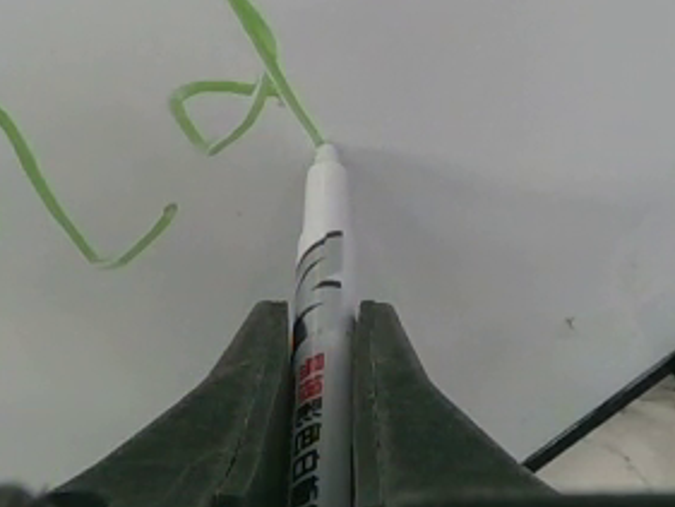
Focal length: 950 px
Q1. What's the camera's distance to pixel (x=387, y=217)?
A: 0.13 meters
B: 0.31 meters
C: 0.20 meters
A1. C

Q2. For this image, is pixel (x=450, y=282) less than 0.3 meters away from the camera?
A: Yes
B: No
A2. A

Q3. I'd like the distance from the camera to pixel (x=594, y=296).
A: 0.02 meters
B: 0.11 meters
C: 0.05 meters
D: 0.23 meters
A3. D

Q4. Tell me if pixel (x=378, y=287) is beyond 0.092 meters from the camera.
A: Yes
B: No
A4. A

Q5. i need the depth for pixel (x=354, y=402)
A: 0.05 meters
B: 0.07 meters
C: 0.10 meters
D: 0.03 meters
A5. C

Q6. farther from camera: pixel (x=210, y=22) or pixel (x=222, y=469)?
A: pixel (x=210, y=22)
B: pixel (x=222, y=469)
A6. A

